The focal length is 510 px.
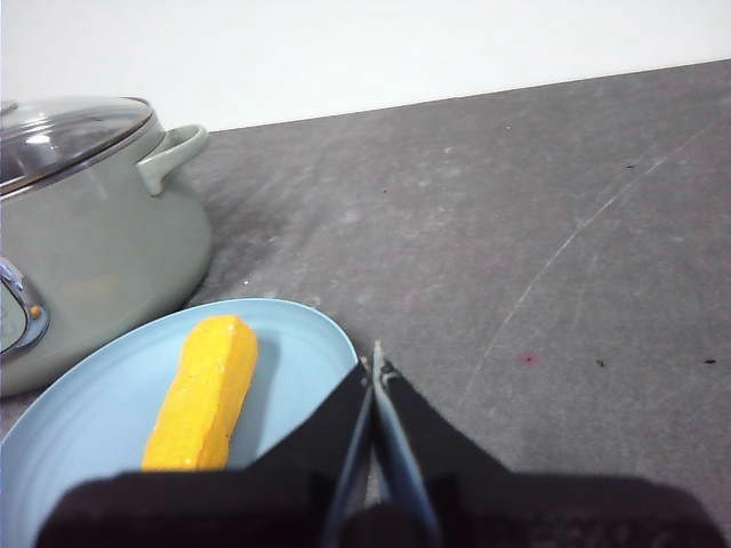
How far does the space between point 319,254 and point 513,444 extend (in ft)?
0.796

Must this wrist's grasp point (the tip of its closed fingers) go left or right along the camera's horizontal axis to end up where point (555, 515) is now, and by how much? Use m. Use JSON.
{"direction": "right", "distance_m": 0.019}

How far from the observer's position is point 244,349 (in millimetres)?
302

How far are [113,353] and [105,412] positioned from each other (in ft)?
0.130

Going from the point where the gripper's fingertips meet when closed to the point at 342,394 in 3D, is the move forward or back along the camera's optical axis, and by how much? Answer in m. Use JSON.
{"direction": "back", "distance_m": 0.027}

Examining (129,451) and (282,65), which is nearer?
(129,451)

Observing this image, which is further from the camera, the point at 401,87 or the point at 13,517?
the point at 401,87

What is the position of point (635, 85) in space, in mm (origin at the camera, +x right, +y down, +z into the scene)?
(313, -225, 621)

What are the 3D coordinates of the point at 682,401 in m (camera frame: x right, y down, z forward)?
(0.147, 0.062, 0.247)

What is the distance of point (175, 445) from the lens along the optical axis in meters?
0.238

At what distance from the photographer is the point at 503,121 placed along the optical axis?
61.1 centimetres

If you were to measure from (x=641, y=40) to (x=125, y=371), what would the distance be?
26.57 inches

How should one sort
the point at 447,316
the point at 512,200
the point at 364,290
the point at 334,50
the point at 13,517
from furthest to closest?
the point at 334,50 > the point at 512,200 > the point at 364,290 > the point at 447,316 > the point at 13,517

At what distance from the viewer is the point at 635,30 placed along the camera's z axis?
0.633m

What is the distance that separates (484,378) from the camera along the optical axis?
285 millimetres

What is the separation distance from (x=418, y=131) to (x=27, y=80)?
66.9 cm

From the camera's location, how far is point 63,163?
0.303 metres

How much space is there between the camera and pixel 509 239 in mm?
397

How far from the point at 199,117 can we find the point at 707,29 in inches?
28.05

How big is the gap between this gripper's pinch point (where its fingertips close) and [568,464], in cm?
14.5

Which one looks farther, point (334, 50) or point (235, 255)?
point (334, 50)

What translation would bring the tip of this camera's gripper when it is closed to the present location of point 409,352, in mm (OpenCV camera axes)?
(21, 23, 180)

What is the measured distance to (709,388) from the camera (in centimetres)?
25.0

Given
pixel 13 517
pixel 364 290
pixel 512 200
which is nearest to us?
pixel 13 517

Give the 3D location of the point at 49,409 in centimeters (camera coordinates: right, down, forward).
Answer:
(-19.1, 8.1, 30.5)

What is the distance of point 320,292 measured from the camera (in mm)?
388

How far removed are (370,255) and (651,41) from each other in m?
0.488
